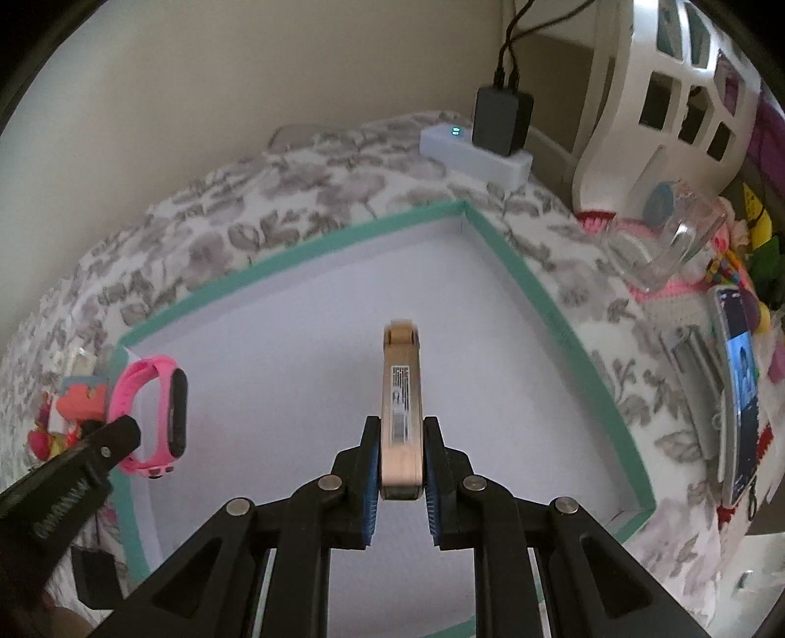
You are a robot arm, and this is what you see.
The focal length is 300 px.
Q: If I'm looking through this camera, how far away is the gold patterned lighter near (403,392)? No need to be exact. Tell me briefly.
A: 12 cm, roughly.
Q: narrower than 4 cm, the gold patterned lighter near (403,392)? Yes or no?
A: yes
